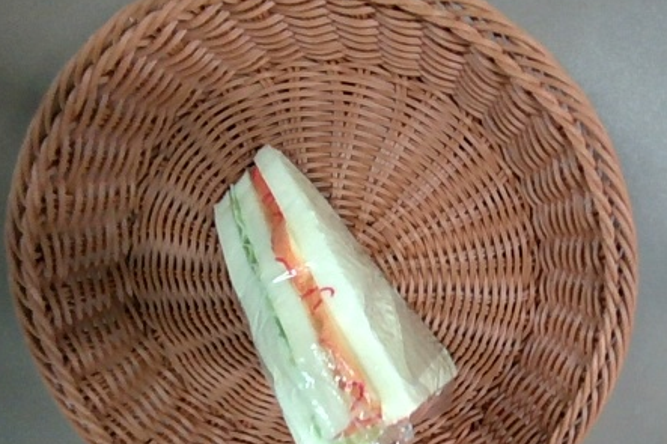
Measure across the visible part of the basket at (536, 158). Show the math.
True size ≈ 28.5 cm
Opposite edges: (8, 254), (636, 254)
Apparent size = 636 - 8 = 628 px
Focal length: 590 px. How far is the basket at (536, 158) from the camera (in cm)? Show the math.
Depth = focal length · true size / apparent size = 590 · 28.5 / 628 = 26.8 cm
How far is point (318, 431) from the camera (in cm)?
21.7
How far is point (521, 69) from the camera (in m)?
0.236
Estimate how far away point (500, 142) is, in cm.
28.8
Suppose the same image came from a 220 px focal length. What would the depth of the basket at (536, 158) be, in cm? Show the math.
Depth = focal length · true size / apparent size = 220 · 28.5 / 628 = 10.0 cm
